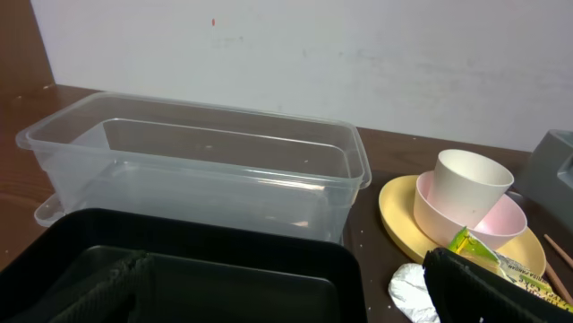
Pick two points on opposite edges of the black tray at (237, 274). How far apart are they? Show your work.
Real span ≈ 27.1 cm
Opposite edges: (11, 264), (358, 268)
Span in the image = √((358 - 11)² + (268 - 264)²) = 347 px
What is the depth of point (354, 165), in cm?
29.2
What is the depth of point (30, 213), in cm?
31.5
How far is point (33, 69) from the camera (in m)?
0.585
